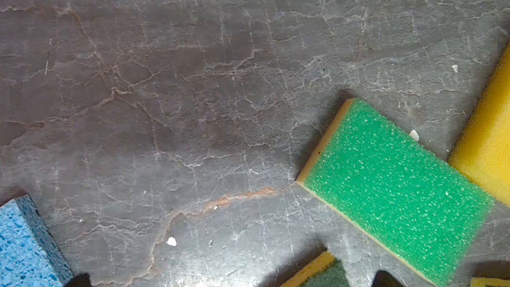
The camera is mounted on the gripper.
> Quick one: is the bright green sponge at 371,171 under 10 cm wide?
yes
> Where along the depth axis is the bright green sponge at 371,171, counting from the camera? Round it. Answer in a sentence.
I'd say 20 cm.
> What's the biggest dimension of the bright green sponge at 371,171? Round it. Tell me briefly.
12 cm or so.
